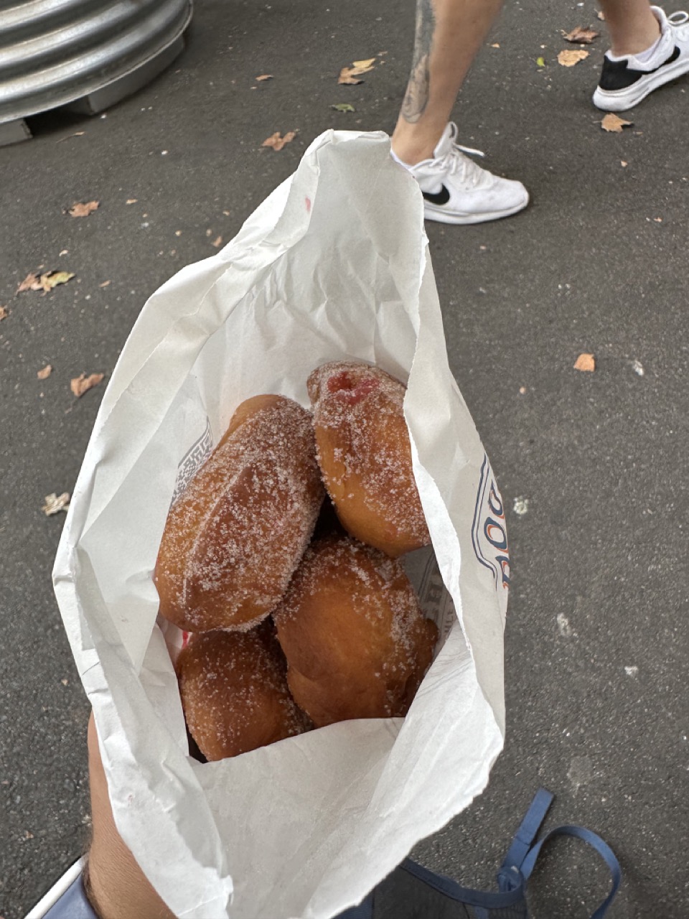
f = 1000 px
(1) The shoe sole near [469, 217] from the white nike sneaker near [464, 186], distance?
Solution: 0.06 m
(2) Tell me which of the point at [517, 197] and the point at [635, 418] sits nearer to the lens.
Solution: the point at [635, 418]
(3) Distance of the white nike sneaker near [464, 186] from the lens?
Solution: 1.88 m
(4) What's the distance to the shoe sole near [469, 217] from the camera position?
Solution: 1.91 m
(5) What's the spatial distance between the point at [517, 197] and the point at [564, 217]?
Solution: 0.10 m
(6) So how far is the point at [66, 15] from the point at [635, 418]?
Solution: 1.60 m
